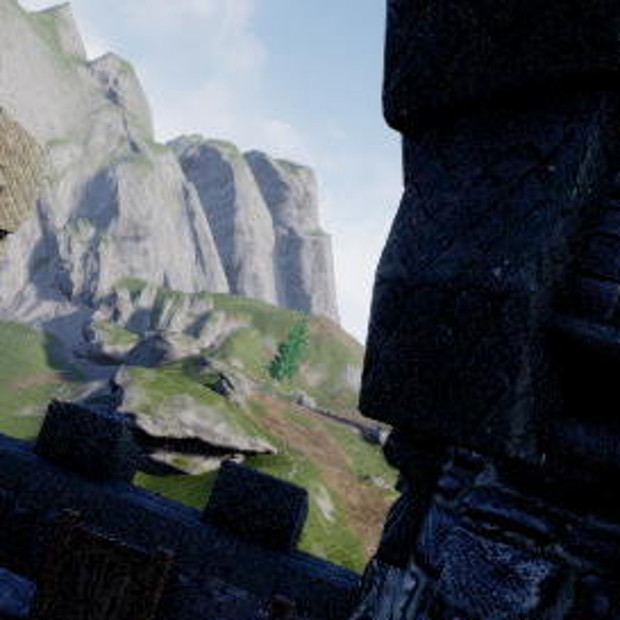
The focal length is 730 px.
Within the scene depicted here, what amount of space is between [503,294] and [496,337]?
0.16m

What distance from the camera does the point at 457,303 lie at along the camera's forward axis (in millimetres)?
3119

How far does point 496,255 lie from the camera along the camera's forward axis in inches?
119

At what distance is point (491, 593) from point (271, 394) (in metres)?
72.1

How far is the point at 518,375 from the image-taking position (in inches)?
113

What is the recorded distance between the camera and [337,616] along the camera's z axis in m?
9.35

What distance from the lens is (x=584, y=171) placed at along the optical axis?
2.93 meters

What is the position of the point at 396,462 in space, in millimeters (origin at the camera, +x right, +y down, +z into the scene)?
(482, 912, 4271)

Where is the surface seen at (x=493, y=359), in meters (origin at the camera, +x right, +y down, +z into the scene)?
(0.69, 0.22, 2.94)

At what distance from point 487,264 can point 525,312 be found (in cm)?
28

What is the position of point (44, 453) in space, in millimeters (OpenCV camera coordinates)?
(-4253, 2300, 10910)

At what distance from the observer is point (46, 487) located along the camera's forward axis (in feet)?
33.3

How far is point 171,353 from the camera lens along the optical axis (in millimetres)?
77354

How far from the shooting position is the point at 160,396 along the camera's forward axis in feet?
176

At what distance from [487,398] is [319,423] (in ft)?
233

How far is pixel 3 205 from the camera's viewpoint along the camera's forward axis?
1461 centimetres

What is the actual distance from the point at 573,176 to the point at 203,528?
8280 millimetres
